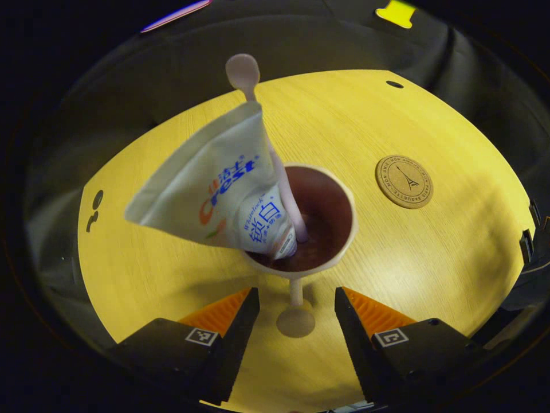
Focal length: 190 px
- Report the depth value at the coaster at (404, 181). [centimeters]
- 20.6 centimeters
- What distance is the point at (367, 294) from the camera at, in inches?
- 6.4 inches
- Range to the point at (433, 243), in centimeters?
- 16.6 centimeters
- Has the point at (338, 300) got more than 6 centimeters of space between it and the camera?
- yes
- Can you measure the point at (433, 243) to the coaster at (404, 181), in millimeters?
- 105 millimeters
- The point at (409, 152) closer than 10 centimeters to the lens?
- no
